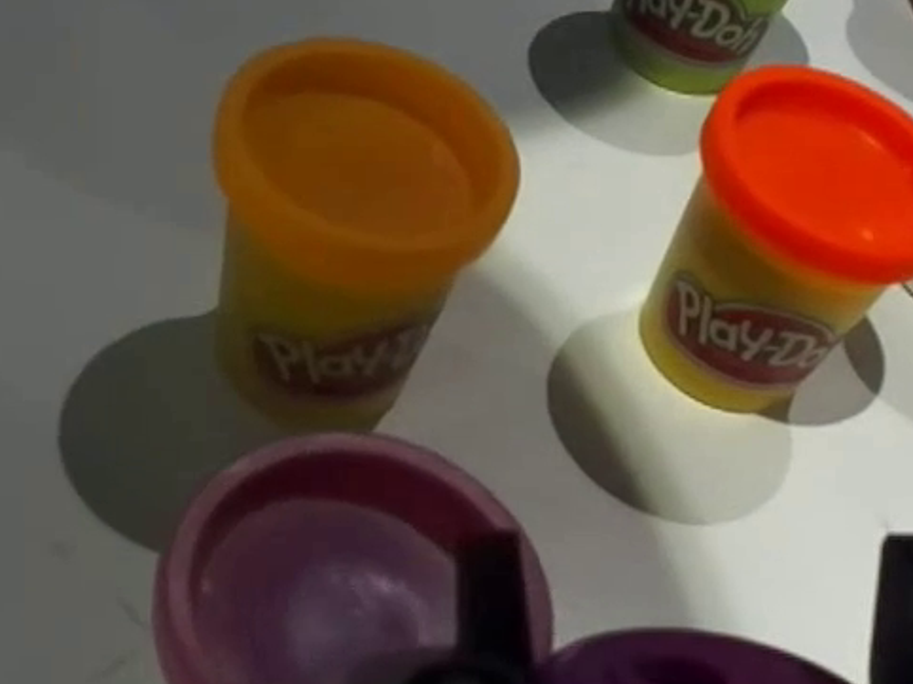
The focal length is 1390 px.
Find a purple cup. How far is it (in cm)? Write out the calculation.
Location: (309, 559)
Endpoints: (154, 620), (514, 522)
Apparent size = sqrt((514 - 154)^2 + (620 - 522)^2) = 373 px
Real size: about 4.9 cm
Distance = focal length * real size / apparent size = 1390 * 4.9 / 373 = 18.3 cm
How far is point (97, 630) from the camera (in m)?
0.222
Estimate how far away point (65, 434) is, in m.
0.242
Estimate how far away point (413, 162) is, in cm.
23.1
